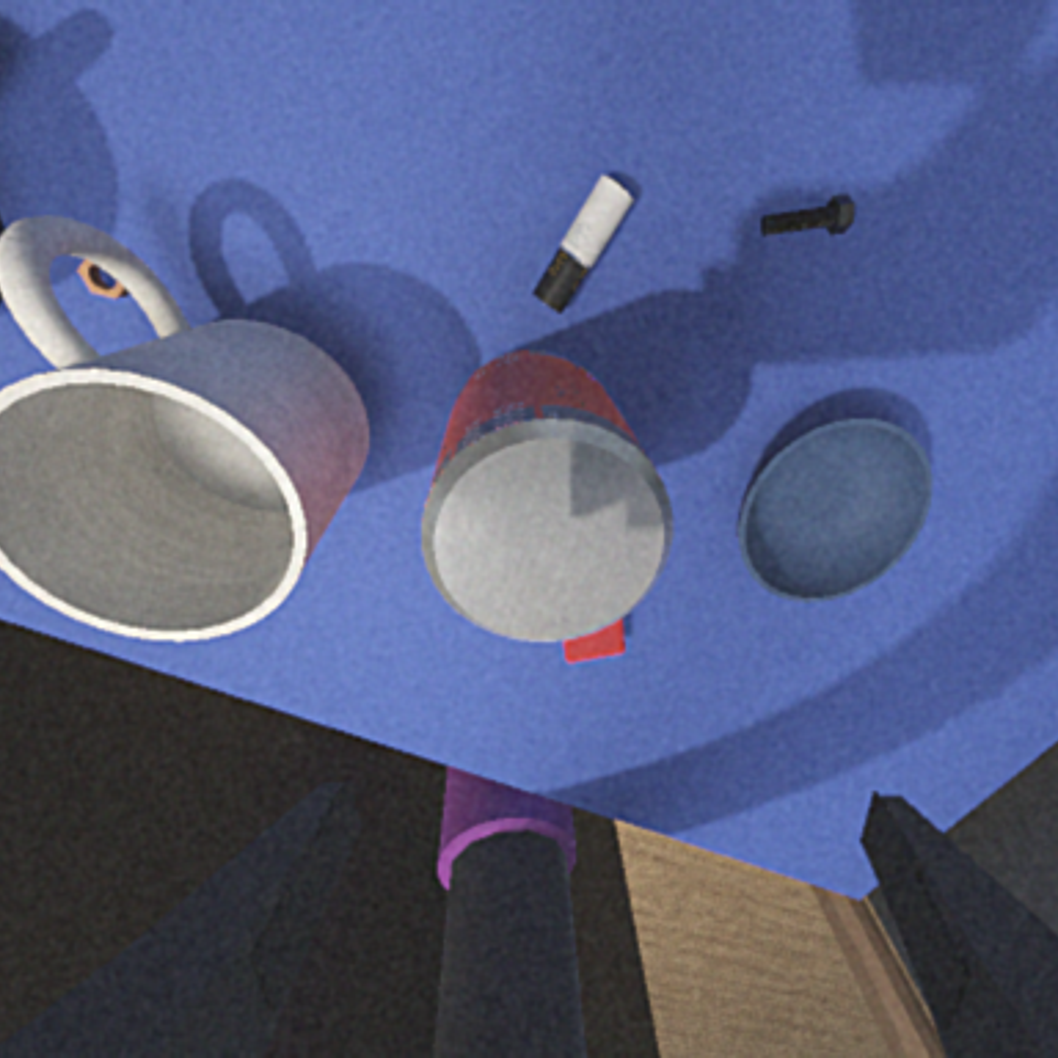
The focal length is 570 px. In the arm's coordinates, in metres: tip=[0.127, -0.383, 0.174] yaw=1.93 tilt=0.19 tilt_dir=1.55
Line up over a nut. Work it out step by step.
Nut: at (97, 282)
Spot straight below the gripper: (561, 550)
Error right in the picture ≈ -0.156 m
Error up in the picture ≈ 0.065 m
Picture right, in the arm's axes = (cos(yaw), sin(yaw)) = (cos(1.93), sin(1.93)) = (-0.352, 0.936)
Picture up, in the arm's axes = (-sin(yaw), cos(yaw)) = (-0.936, -0.352)
Move = error right × picture right + error up × picture up = -0.156 × (-0.352, 0.936) + 0.065 × (-0.936, -0.352) = (-0.006, -0.169) m
Goal = tip + move = (0.127, -0.383) + (-0.006, -0.169) = (0.121, -0.552) m
Length of the move = √((-0.006)² + (-0.169)²) = 0.169 m
Lined up before the move (within 0.02 m)? 0.169 ≥ 0.02, so no
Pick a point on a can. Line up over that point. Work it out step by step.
Can: at (544, 502)
Spot straight below the gripper: (561, 550)
Error right in the picture ≈ -0.004 m
Error up in the picture ≈ 0.015 m
Picture right, in the arm's axes = (cos(yaw), sin(yaw)) = (cos(1.93), sin(1.93)) = (-0.352, 0.936)
Picture up, in the arm's axes = (-sin(yaw), cos(yaw)) = (-0.936, -0.352)
Move = error right × picture right + error up × picture up = -0.004 × (-0.352, 0.936) + 0.015 × (-0.936, -0.352) = (-0.013, -0.009) m
Goal = tip + move = (0.127, -0.383) + (-0.013, -0.009) = (0.114, -0.392) m
Length of the move = √((-0.013)² + (-0.009)²) = 0.016 m
Lined up before the move (within 0.02 m)? 0.016 < 0.02, so yes
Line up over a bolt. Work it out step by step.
Bolt: at (814, 219)
Spot straight below the gripper: (561, 550)
Error right in the picture ≈ 0.114 m
Error up in the picture ≈ 0.087 m
Picture right, in the arm's axes = (cos(yaw), sin(yaw)) = (cos(1.93), sin(1.93)) = (-0.352, 0.936)
Picture up, in the arm's axes = (-sin(yaw), cos(yaw)) = (-0.936, -0.352)
Move = error right × picture right + error up × picture up = 0.114 × (-0.352, 0.936) + 0.087 × (-0.936, -0.352) = (-0.122, 0.076) m
Goal = tip + move = (0.127, -0.383) + (-0.122, 0.076) = (0.005, -0.307) m
Length of the move = √((-0.122)² + 0.076²) = 0.144 m
Lined up before the move (within 0.02 m)? 0.144 ≥ 0.02, so no
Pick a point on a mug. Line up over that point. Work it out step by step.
Mug: at (150, 467)
Spot straight below the gripper: (561, 550)
Error right in the picture ≈ -0.153 m
Error up in the picture ≈ 0.000 m
Picture right, in the arm's axes = (cos(yaw), sin(yaw)) = (cos(1.93), sin(1.93)) = (-0.352, 0.936)
Picture up, in the arm's axes = (-sin(yaw), cos(yaw)) = (-0.936, -0.352)
Move = error right × picture right + error up × picture up = -0.153 × (-0.352, 0.936) + 0.000 × (-0.936, -0.352) = (0.054, -0.143) m
Goal = tip + move = (0.127, -0.383) + (0.054, -0.143) = (0.181, -0.526) m
Length of the move = √(0.054² + (-0.143)²) = 0.153 m
Lined up before the move (within 0.02 m)? 0.153 ≥ 0.02, so no
